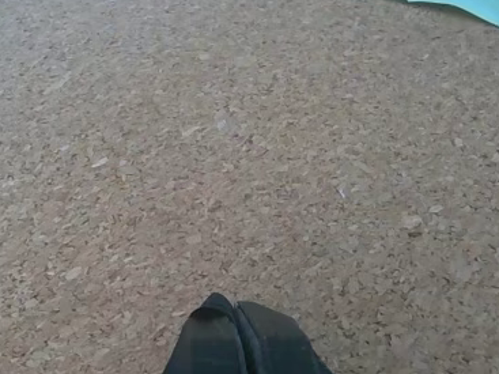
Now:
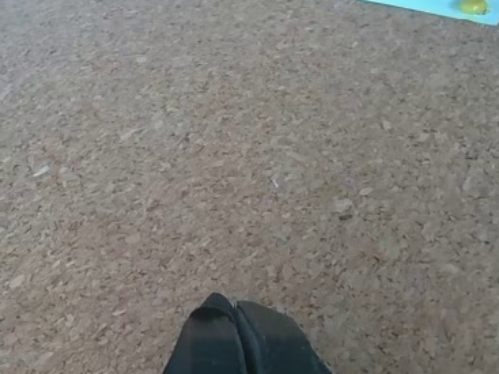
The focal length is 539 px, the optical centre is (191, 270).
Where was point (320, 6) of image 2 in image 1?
[389, 15]
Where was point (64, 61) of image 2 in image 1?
[125, 53]
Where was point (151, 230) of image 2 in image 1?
[212, 232]
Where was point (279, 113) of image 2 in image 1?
[346, 122]
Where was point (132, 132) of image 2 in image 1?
[194, 130]
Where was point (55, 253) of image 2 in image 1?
[112, 247]
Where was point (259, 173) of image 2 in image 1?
[324, 181]
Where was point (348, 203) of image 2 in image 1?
[418, 220]
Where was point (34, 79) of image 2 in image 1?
[95, 68]
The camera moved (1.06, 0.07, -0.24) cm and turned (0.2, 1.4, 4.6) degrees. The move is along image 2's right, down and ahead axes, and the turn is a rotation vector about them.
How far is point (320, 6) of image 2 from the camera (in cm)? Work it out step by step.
Match in image 1: (389, 15)
Lens distortion: small
Without the rotation = (389, 15) rotated by (-0.2, -1.4, -4.6) degrees = (353, 5)
Shift in x = 353 - 320 = 33 px
Pixels from centre = 353 - 191 = 162 px
Depth = (focal length * move right - pixels from centre * move ahead) / shift = (539 * 1.06 - 162 * (-0.24)) / 33 = (571.34 - (-38.88)) / 33 = 610.22 / 33 = 18.5 cm
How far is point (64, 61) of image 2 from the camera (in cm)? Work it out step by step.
Match in image 1: (125, 53)
Lens distortion: small
Without the rotation = (125, 53) rotated by (-0.2, -1.4, -4.6) degrees = (95, 61)
Shift in x = 95 - 64 = 31 px
Pixels from centre = 95 - 191 = -96 px
Depth = (focal length * move right - pixels from centre * move ahead) / shift = (539 * 1.06 - (-96) * (-0.24)) / 31 = (571.34 - 23.04) / 31 = 548.3 / 31 = 17.7 cm
